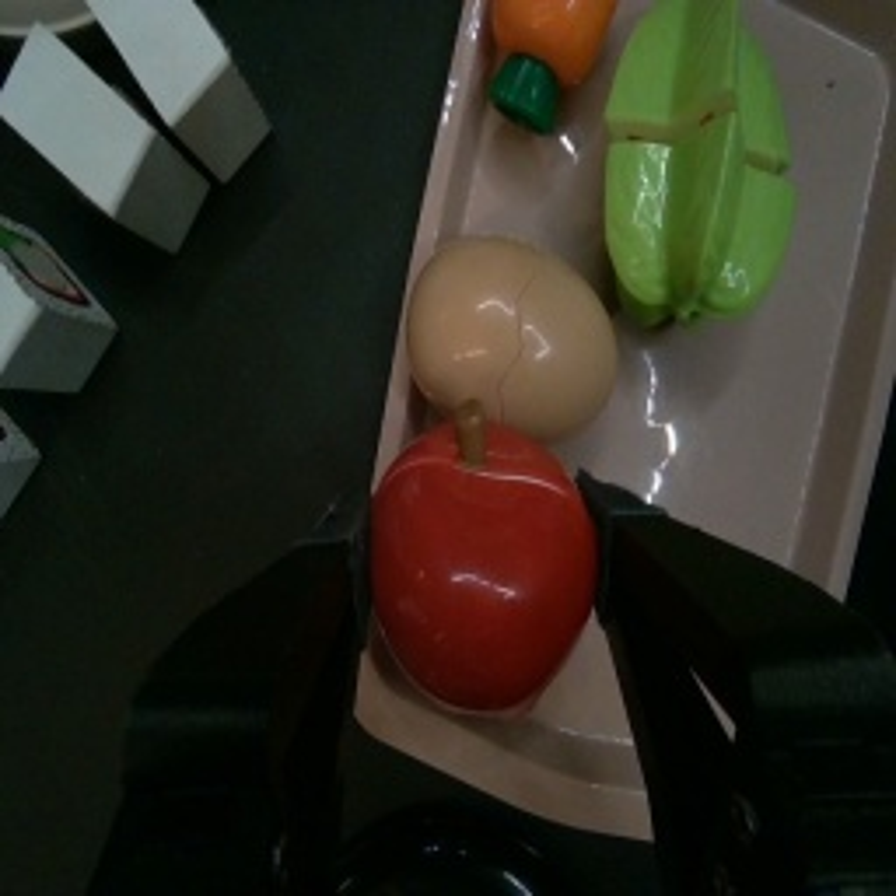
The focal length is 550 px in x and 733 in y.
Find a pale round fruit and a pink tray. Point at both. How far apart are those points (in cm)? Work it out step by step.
Pale round fruit: pixel (519, 330), depth: about 13.7 cm
Pink tray: pixel (778, 421), depth: about 17.7 cm
Difference across the image: about 9.1 cm
Depth difference = 17.7 - 13.7 = 4.0 cm
Total distance = sqrt(difference across the image^2 + depth difference^2) = sqrt(9.1^2 + 4.0^2) = 9.9 cm
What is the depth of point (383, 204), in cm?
17.8
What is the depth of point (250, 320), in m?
0.178
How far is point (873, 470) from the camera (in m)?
0.167
